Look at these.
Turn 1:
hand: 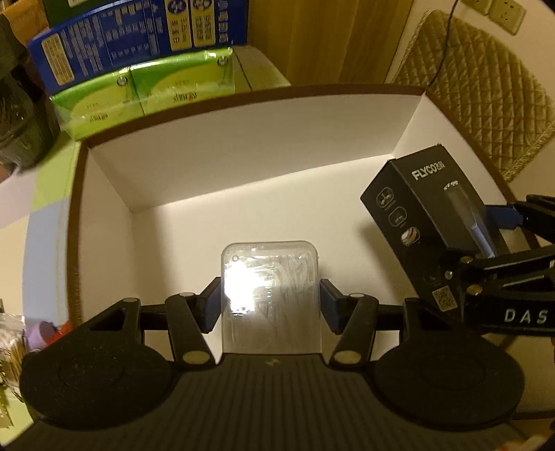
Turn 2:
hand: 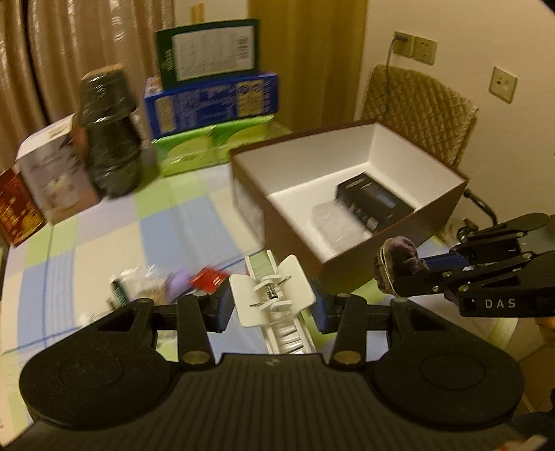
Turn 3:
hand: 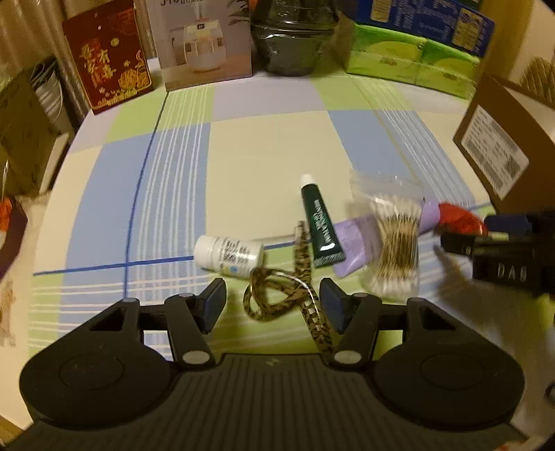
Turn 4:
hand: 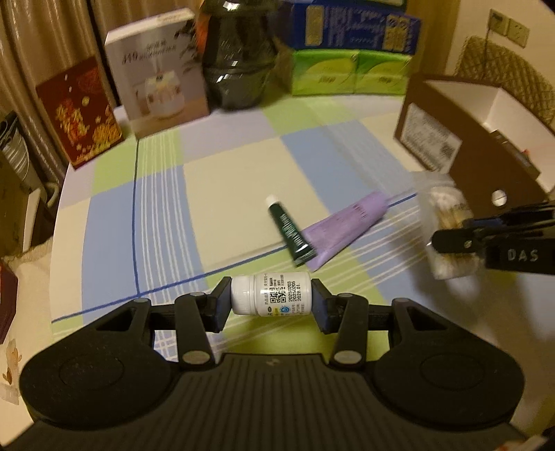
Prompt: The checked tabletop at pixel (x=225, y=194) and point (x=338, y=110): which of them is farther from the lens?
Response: point (x=338, y=110)

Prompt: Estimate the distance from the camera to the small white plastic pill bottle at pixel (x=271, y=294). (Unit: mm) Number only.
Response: 134

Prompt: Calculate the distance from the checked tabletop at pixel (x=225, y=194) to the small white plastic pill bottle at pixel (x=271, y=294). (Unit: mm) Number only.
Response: 178

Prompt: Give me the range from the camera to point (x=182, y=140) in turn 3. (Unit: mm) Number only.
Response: 260

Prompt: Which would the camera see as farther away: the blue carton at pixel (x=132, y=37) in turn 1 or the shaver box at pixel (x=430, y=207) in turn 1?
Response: blue carton

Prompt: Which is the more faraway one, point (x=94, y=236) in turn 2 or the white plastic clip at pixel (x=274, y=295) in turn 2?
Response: point (x=94, y=236) in turn 2

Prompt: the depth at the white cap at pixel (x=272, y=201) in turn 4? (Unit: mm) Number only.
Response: 278

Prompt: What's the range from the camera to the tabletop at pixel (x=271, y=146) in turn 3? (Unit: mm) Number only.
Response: 254

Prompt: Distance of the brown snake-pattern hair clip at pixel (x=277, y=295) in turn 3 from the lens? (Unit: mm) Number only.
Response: 175

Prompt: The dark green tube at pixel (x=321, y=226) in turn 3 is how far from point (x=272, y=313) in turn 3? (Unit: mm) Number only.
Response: 74

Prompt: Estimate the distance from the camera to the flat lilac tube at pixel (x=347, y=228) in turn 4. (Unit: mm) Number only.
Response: 244

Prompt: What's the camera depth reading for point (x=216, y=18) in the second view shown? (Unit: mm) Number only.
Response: 642

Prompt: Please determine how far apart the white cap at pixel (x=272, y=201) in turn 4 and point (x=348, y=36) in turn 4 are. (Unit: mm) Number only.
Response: 329

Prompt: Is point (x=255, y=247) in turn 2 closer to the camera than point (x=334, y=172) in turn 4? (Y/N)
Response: N

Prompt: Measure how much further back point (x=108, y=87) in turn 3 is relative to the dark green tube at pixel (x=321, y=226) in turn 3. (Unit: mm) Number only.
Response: 83

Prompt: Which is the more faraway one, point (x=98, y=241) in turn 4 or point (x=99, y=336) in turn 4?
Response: point (x=98, y=241) in turn 4

